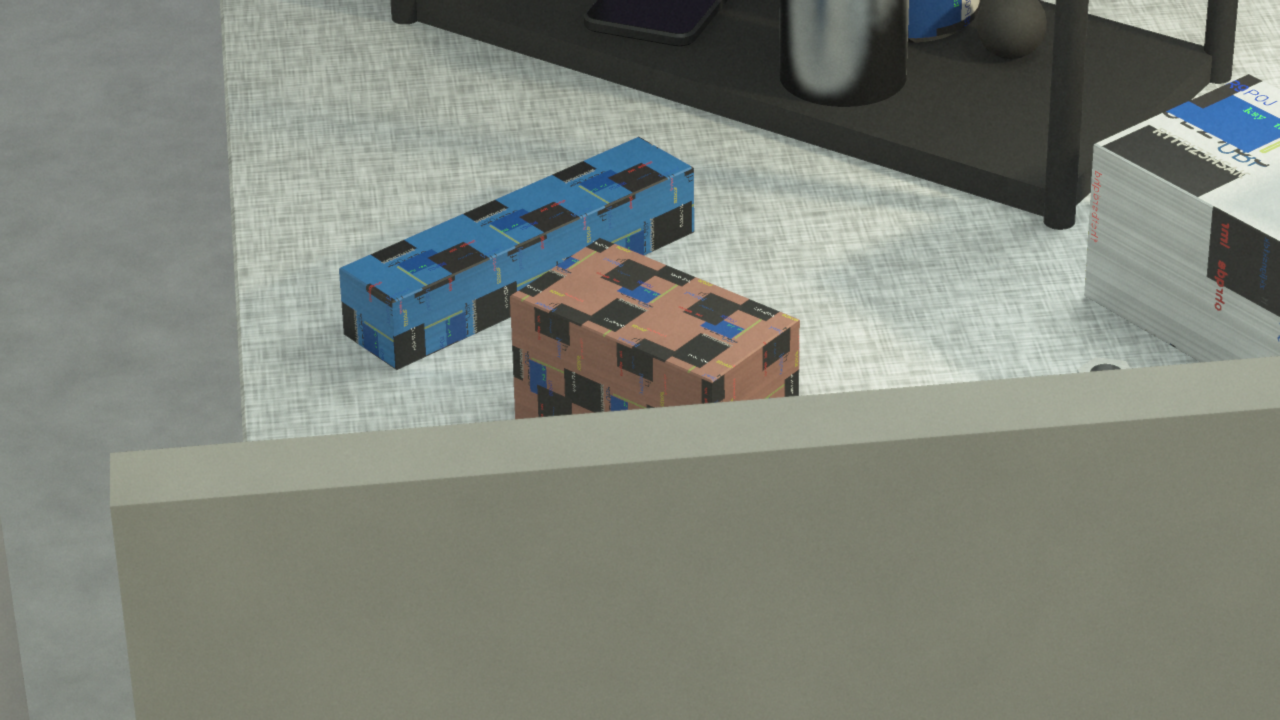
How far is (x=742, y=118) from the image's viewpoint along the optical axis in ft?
6.48

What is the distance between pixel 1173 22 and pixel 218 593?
139.6cm

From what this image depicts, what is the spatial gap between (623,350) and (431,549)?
0.89 metres

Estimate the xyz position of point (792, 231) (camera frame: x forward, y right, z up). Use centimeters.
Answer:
(187.7, 8.2, 6.9)

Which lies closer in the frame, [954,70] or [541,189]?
[541,189]

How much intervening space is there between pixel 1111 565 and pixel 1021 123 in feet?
3.84

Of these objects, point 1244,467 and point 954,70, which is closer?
point 1244,467

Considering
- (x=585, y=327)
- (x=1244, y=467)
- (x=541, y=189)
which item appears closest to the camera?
(x=1244, y=467)

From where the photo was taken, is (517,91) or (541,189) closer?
(541,189)

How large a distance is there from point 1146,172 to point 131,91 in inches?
84.61

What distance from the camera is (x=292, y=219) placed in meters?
1.90

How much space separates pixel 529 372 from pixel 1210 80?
0.52 metres

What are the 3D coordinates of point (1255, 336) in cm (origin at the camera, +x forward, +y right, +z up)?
(172.3, 30.3, 1.2)

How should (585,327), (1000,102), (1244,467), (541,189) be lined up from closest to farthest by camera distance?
(1244,467) → (585,327) → (541,189) → (1000,102)

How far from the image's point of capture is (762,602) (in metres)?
0.78

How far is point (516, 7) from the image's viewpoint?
2060 mm

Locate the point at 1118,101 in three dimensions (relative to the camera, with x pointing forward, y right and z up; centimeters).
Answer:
(195.4, 26.7, 14.4)

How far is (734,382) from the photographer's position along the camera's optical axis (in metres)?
1.63

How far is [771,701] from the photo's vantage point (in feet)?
2.60

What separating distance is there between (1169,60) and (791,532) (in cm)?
127.2

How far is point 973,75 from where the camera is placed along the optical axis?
198.2 centimetres

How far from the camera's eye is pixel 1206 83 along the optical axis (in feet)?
6.57

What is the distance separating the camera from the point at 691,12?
80.06 inches
